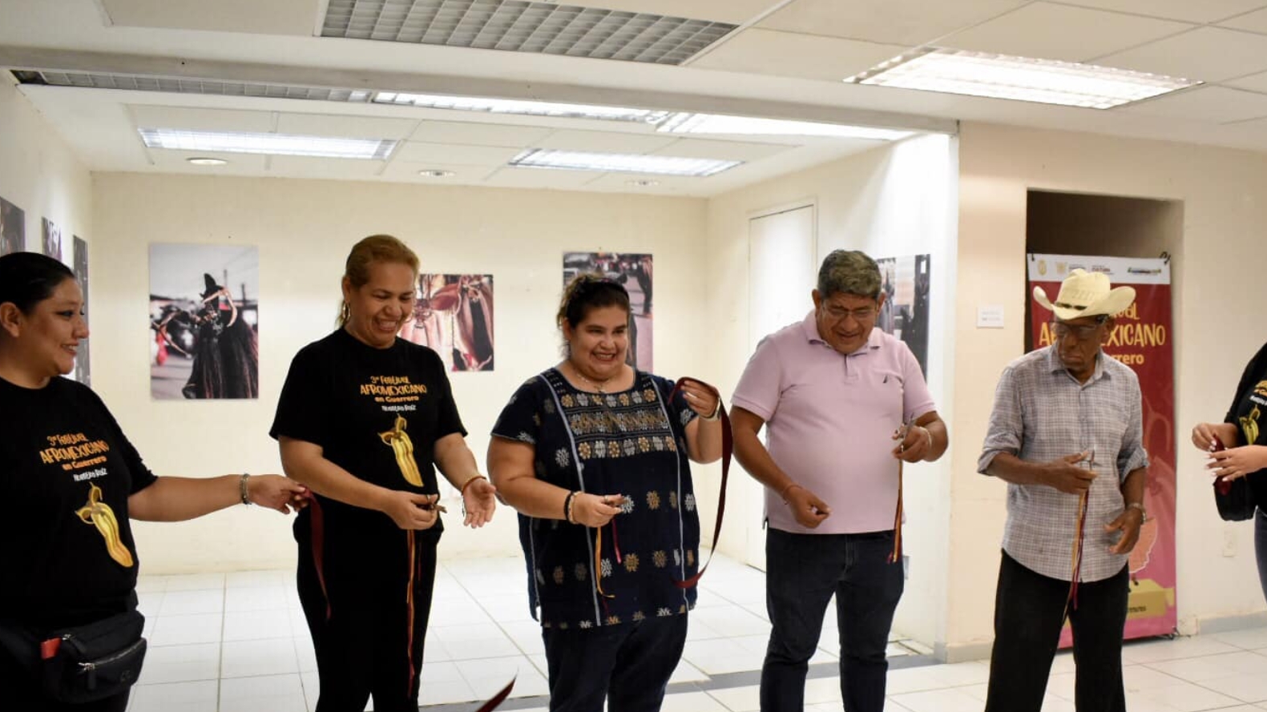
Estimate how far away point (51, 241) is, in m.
5.531
